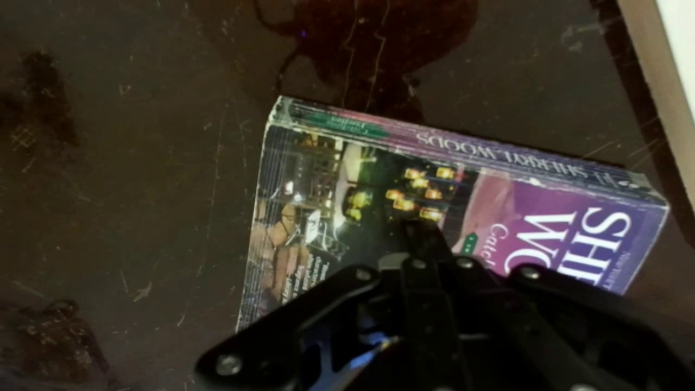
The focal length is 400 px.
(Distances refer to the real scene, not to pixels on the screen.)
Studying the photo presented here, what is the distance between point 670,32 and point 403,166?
108mm

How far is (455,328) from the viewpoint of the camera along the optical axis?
0.09m

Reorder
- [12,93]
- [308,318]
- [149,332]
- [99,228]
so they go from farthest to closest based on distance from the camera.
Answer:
[149,332] → [99,228] → [12,93] → [308,318]

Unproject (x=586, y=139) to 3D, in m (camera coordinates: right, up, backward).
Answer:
(0.107, 0.027, -0.181)

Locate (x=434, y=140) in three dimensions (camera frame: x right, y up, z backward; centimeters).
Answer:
(3.5, 2.5, -16.7)

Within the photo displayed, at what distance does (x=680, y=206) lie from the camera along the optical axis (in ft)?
0.64

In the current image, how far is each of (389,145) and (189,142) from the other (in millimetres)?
92

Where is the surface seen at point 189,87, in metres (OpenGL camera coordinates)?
(-0.070, 0.048, -0.172)

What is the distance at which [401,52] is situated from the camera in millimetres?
166

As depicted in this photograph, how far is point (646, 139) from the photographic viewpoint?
0.18 meters

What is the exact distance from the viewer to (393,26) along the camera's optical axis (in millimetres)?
162

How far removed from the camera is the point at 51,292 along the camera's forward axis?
21.4cm

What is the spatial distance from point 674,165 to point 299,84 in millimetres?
177

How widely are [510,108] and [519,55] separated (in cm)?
2.2

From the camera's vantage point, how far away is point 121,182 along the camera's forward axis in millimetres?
189

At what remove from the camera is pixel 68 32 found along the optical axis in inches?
6.50

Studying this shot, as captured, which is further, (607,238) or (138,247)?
(138,247)

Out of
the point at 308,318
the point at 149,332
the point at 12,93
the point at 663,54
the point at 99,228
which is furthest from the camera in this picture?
the point at 149,332

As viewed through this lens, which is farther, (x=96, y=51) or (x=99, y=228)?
(x=99, y=228)

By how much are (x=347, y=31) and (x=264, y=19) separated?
0.112 ft

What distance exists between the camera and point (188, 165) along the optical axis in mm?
186

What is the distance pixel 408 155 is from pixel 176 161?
108 mm

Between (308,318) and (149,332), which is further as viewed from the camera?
(149,332)
